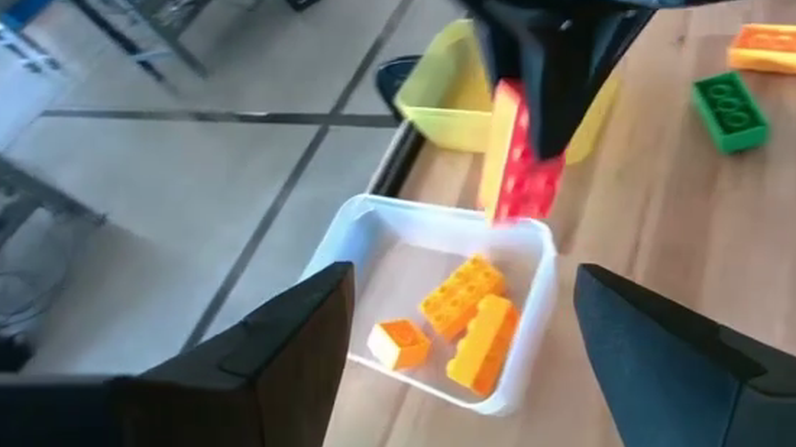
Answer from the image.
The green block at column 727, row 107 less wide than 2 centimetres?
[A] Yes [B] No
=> B
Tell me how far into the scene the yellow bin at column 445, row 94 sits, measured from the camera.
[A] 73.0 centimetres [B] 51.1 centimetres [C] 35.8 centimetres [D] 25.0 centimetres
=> B
